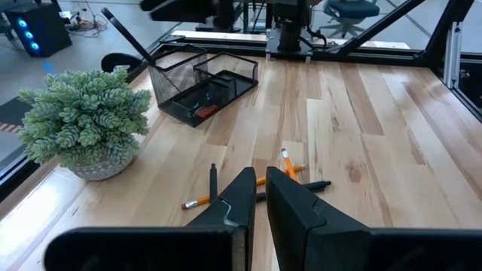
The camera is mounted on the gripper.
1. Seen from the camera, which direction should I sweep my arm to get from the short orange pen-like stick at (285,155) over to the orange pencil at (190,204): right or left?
left
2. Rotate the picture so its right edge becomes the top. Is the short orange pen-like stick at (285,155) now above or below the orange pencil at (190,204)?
above
